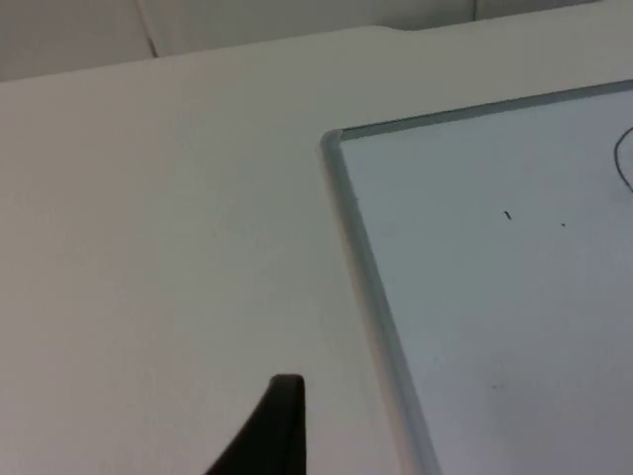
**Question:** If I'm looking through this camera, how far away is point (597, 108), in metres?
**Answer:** 0.600

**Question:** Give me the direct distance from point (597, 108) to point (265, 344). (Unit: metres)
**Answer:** 0.405

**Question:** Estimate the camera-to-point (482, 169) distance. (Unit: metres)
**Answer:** 0.555

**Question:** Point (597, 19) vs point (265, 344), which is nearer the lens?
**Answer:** point (265, 344)

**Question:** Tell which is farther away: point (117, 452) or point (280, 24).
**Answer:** point (280, 24)

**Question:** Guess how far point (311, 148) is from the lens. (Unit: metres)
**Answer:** 0.594

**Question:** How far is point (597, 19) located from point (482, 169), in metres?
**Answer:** 0.306

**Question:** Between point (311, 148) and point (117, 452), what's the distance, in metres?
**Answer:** 0.325

